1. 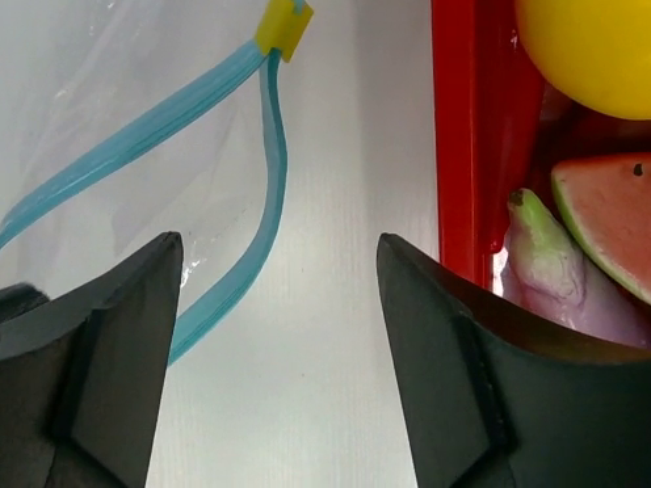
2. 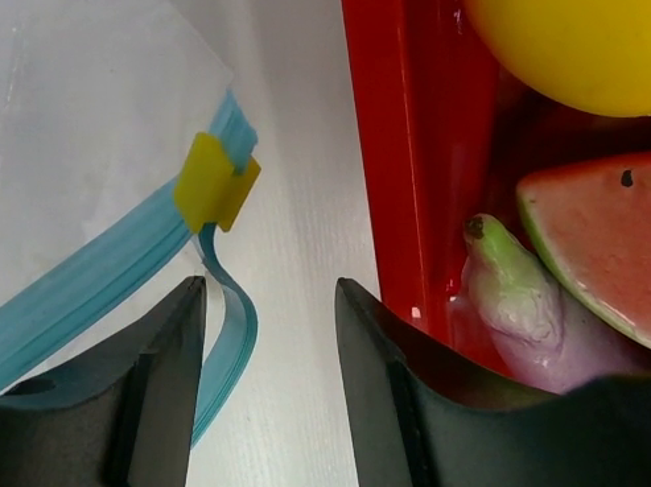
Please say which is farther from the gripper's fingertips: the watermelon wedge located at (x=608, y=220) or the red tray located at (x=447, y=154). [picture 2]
The watermelon wedge.
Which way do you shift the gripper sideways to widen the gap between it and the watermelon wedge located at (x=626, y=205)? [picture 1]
Left.
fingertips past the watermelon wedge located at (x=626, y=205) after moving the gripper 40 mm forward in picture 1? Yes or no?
Yes.
